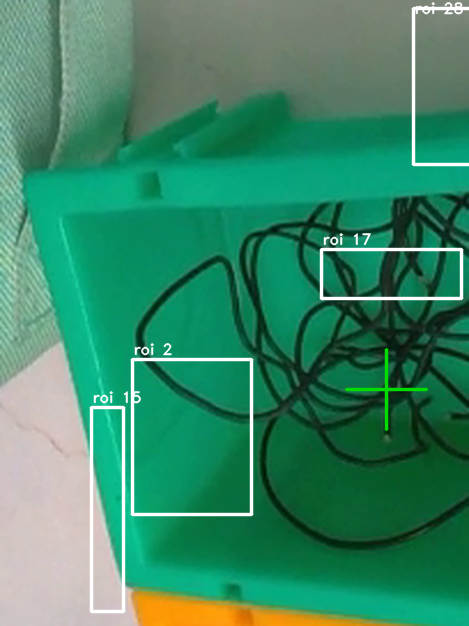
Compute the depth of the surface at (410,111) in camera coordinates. 249mm.
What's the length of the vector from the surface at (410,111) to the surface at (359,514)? 115mm.
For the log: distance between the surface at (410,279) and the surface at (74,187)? 106mm.
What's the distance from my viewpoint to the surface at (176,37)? 270mm.
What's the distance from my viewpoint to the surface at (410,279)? 266mm.
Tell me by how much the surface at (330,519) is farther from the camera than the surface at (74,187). 49mm.
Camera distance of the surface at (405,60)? 243mm.
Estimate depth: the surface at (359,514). 261mm.
